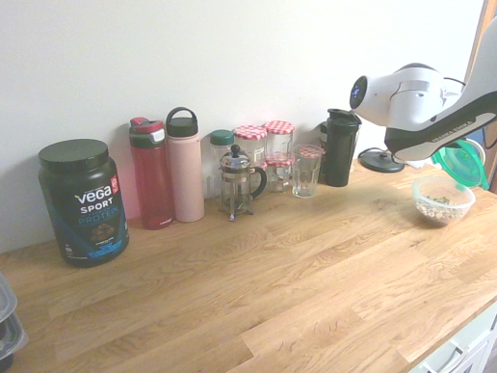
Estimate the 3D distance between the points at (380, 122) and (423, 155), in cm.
13.4
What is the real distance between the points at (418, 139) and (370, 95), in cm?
14.0
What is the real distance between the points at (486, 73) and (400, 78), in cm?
20.0
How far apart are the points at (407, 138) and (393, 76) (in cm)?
13.4
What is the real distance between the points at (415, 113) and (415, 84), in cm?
5.5
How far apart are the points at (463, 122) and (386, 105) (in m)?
0.198
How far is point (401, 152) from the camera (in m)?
0.679
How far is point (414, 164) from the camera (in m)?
0.877
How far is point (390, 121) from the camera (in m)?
0.696
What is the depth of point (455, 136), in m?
0.608
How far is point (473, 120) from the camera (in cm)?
55.9
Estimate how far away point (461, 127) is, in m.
0.578
